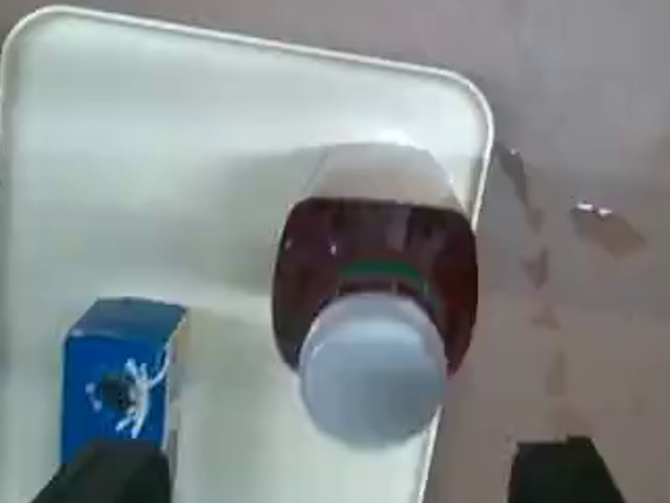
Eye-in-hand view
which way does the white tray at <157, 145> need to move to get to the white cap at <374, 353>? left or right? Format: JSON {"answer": "right"}
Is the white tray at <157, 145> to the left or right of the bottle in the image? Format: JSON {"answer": "left"}
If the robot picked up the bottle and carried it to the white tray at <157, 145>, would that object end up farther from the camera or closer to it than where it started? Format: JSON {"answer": "farther"}
